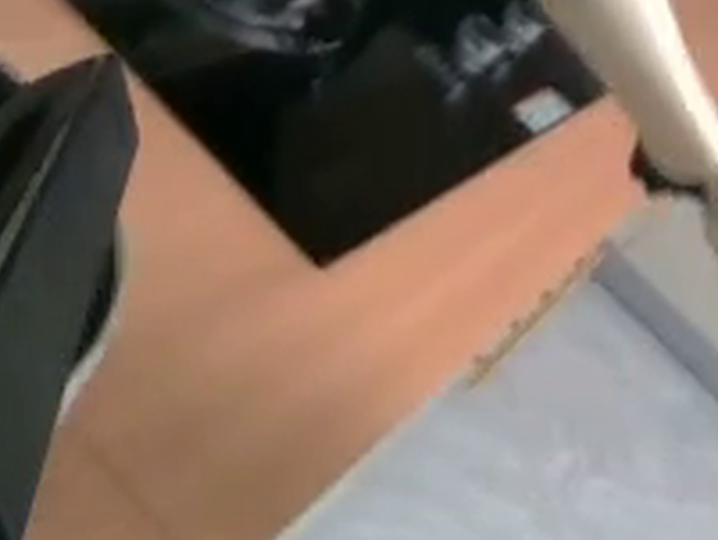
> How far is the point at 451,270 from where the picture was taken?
31.1 inches
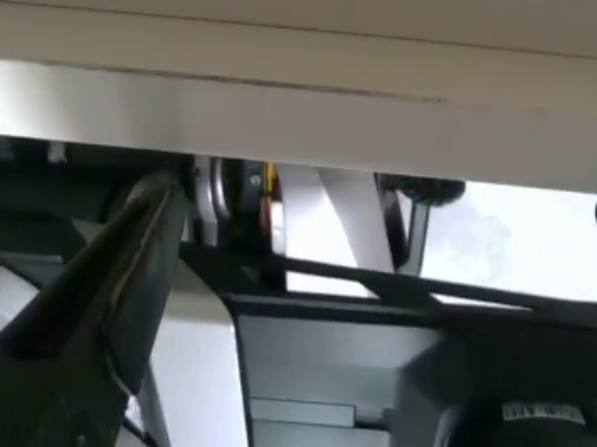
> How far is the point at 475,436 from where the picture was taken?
10.6 inches
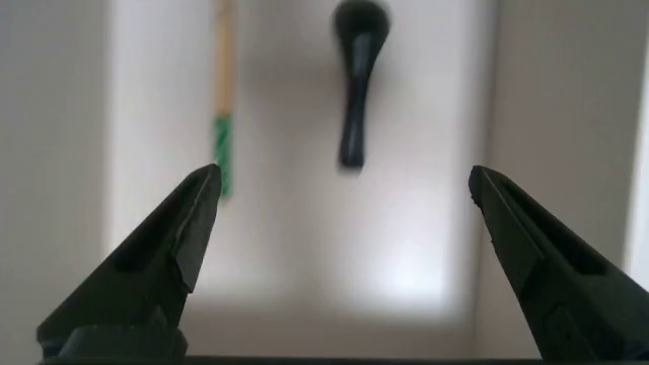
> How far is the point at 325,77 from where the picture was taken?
11.3 inches
